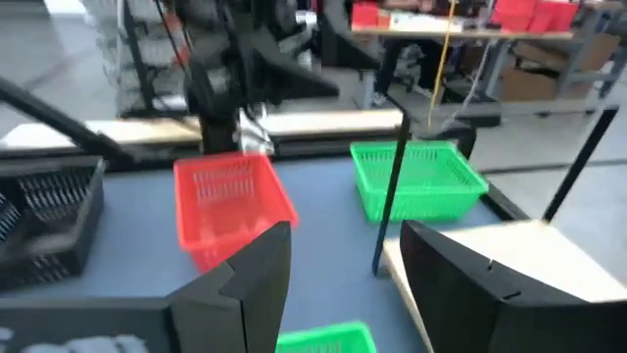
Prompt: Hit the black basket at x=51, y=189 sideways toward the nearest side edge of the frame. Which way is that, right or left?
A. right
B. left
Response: B

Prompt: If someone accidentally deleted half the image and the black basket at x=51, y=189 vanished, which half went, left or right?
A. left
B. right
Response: A

